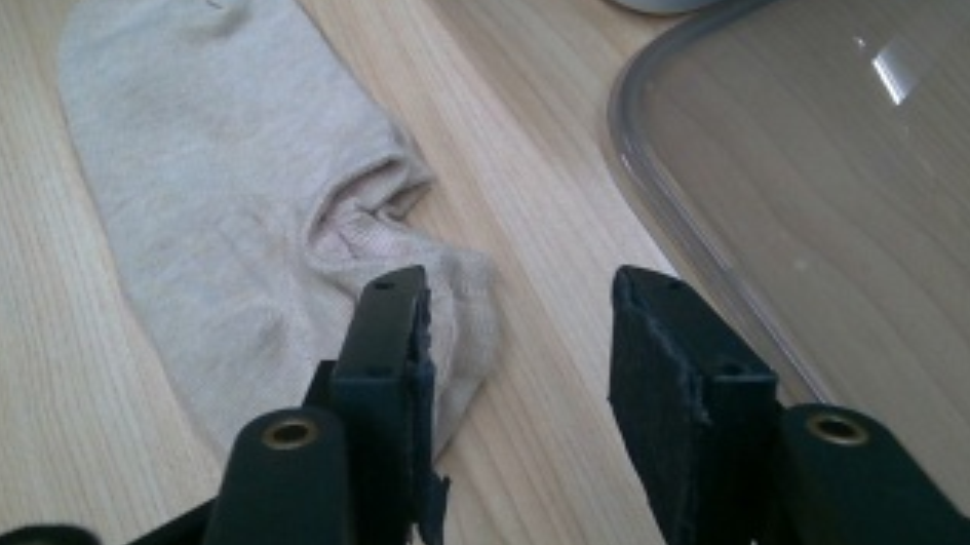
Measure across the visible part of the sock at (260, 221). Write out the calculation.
Actual size: about 9.1 cm
Opposite edges: (130, 305), (403, 131)
Size in pixels = sqrt((403 - 130)^2 + (305 - 131)^2) = 324 px
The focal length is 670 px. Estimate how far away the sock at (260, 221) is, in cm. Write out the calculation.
Distance = focal length * actual size / size in pixels = 670 * 9.1 / 324 = 18.8 cm
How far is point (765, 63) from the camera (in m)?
0.199
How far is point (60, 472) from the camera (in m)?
0.169
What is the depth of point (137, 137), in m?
0.203
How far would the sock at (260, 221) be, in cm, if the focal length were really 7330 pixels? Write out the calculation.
Distance = focal length * actual size / size in pixels = 7330 * 9.1 / 324 = 205.9 cm
